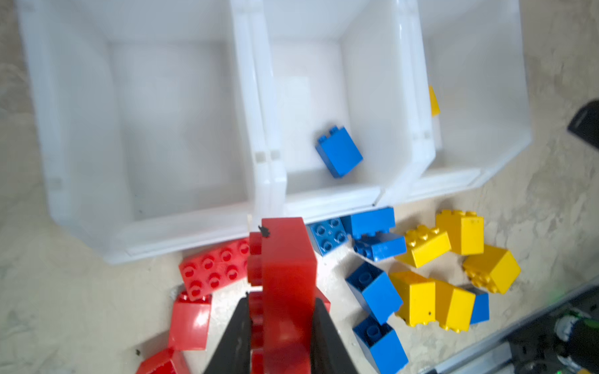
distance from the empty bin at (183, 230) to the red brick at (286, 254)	0.12 metres
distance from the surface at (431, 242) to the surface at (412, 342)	0.12 metres
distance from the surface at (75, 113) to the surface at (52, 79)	0.02 metres
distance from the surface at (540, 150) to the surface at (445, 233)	0.22 metres
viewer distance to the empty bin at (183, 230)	0.16 metres
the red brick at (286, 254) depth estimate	0.08 metres
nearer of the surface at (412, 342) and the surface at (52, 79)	the surface at (52, 79)
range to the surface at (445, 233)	0.25 metres
